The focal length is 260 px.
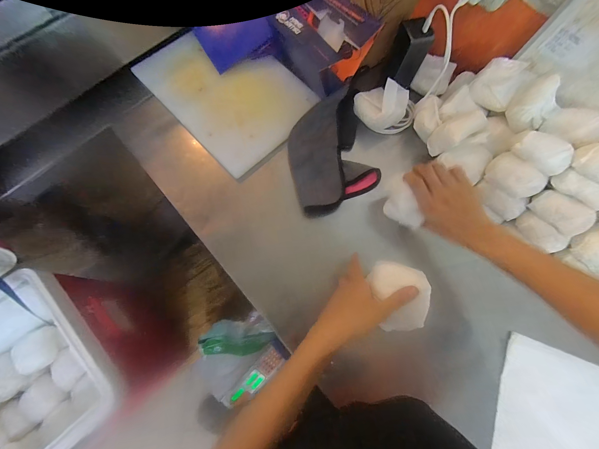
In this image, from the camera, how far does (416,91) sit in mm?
554

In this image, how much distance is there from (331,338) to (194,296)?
2.127ft

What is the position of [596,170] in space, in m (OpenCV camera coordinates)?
(0.415, -0.075, 0.361)

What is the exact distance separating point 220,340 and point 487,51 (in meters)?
0.911

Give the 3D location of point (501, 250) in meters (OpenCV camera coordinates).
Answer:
(0.276, 0.035, 0.352)

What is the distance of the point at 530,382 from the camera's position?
42.3cm

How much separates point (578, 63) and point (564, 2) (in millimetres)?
93

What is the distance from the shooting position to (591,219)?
0.382 metres

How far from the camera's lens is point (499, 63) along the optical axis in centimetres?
45.8

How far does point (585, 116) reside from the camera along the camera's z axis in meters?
0.410

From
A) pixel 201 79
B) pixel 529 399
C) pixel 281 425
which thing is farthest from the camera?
pixel 201 79

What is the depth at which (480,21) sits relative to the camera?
50.8 centimetres

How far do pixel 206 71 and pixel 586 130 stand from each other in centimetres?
69.2

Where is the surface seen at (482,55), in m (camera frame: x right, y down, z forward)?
(0.382, -0.354, 0.540)

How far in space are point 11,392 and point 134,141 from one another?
624 millimetres

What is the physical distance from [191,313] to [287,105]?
0.660m

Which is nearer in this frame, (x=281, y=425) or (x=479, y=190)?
(x=281, y=425)

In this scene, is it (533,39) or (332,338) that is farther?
(533,39)

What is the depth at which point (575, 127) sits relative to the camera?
417mm

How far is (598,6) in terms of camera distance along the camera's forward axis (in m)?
0.370

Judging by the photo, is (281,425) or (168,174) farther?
(168,174)

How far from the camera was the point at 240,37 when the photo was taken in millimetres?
538

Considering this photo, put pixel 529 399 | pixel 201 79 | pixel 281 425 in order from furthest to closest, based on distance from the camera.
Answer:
1. pixel 201 79
2. pixel 529 399
3. pixel 281 425
